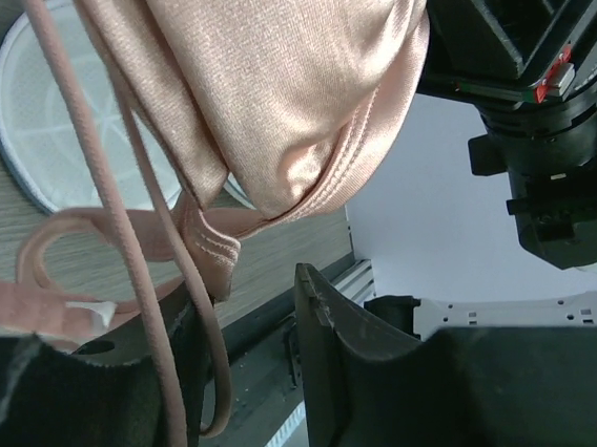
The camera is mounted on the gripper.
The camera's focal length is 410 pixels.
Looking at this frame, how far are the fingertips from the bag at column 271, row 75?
3.2in

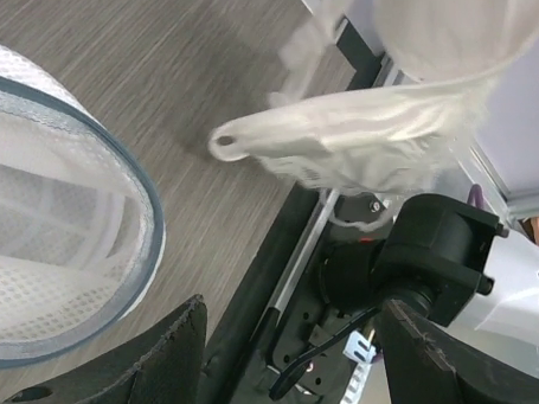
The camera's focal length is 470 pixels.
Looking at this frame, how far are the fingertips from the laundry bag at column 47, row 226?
7.9in

